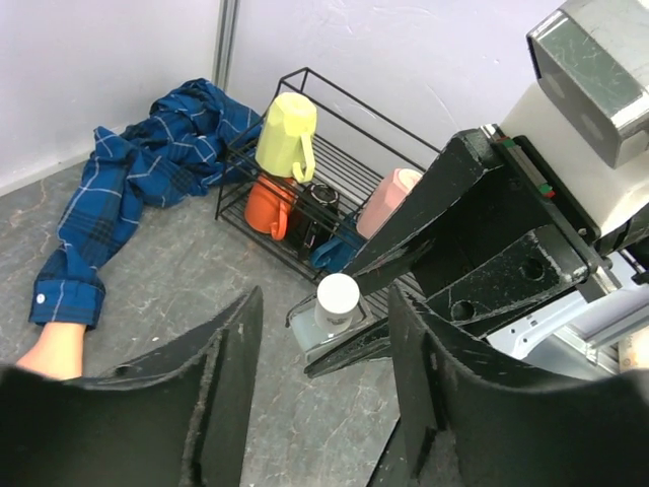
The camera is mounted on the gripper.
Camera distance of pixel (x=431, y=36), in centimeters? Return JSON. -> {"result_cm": 67.9}
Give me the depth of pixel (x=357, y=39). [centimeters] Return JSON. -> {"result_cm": 74.4}
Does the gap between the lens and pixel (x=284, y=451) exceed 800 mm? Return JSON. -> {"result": false}
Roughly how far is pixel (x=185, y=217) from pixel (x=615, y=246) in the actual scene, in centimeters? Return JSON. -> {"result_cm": 65.0}
